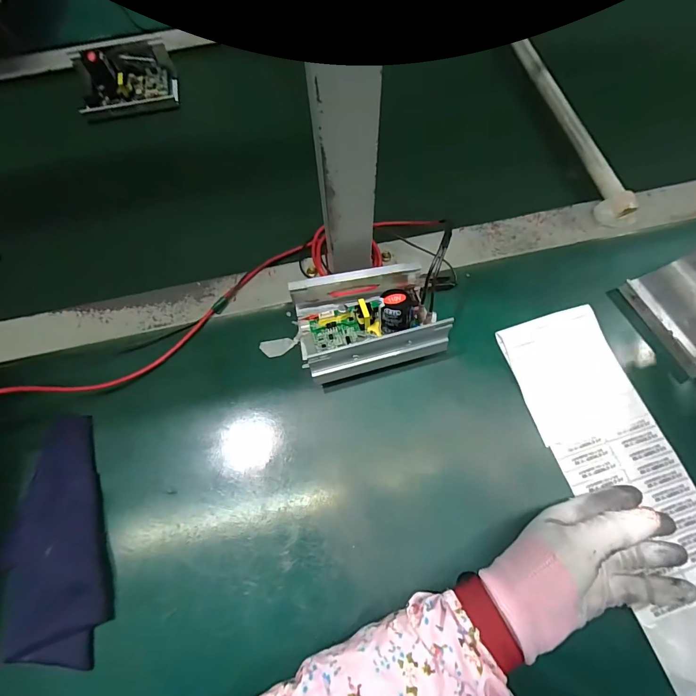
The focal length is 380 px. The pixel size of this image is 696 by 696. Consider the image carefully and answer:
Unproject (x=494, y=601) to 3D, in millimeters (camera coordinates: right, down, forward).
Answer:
(98, 169, 252)

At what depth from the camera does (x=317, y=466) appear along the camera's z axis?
1.157 ft

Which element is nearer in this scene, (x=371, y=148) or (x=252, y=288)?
(x=371, y=148)

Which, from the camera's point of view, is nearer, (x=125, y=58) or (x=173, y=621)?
(x=173, y=621)

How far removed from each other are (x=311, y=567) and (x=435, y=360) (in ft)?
0.724

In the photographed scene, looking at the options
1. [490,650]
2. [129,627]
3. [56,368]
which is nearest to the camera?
[490,650]

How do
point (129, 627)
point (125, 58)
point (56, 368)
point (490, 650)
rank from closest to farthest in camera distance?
point (490, 650), point (129, 627), point (56, 368), point (125, 58)

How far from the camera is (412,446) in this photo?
357mm

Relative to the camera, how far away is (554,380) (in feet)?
1.207

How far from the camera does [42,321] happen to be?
1.371ft

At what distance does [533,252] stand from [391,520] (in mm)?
323

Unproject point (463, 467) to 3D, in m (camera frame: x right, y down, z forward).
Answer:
(0.107, 0.111, 0.349)

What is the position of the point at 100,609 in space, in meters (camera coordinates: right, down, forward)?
(-0.204, 0.215, 0.311)

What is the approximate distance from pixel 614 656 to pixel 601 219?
418mm

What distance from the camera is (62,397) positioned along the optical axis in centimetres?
38.1

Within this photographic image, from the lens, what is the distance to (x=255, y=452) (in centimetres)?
35.9

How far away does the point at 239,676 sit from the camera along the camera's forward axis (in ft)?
1.001

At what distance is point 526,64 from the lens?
1.694 feet

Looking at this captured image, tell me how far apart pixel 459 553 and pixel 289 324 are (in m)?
0.267

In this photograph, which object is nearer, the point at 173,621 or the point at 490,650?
the point at 490,650

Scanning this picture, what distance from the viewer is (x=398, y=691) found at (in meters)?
0.234

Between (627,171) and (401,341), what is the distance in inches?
53.38

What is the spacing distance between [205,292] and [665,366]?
1.574 ft
